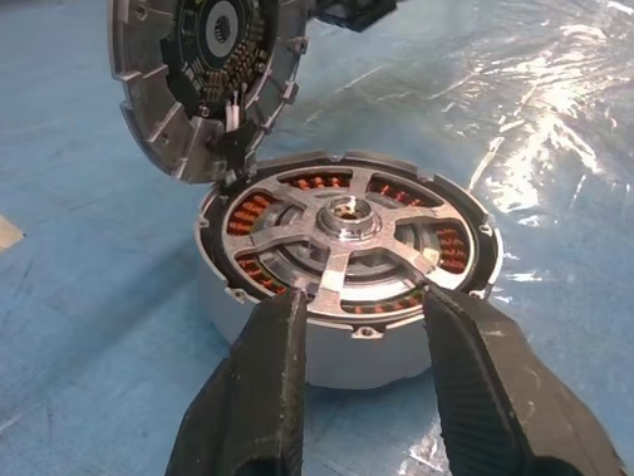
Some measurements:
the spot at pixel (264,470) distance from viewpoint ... 6 centimeters
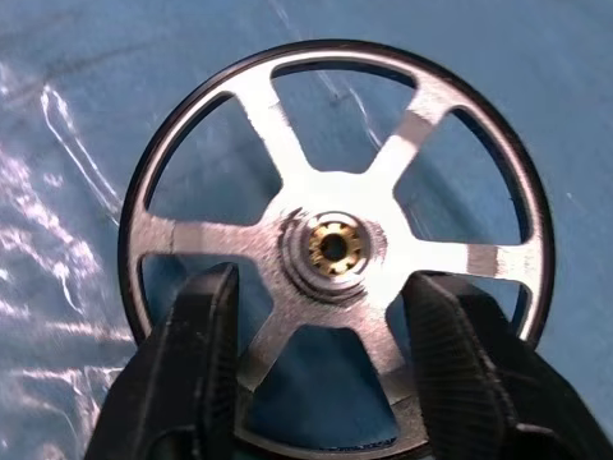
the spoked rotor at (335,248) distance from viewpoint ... 9 centimeters
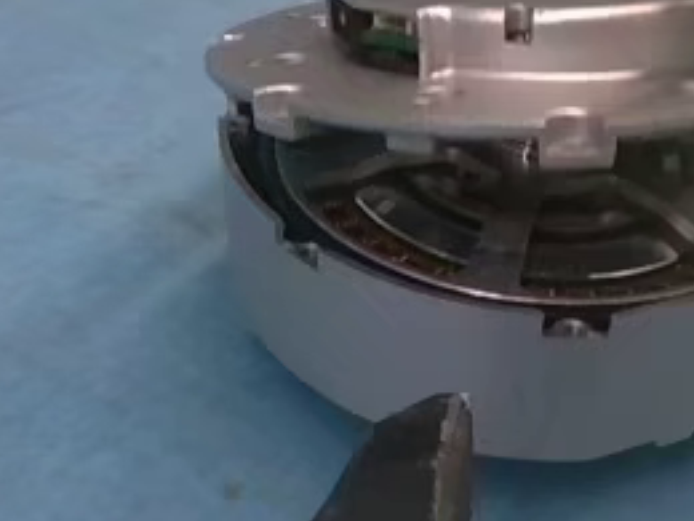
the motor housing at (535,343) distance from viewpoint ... 12 centimeters
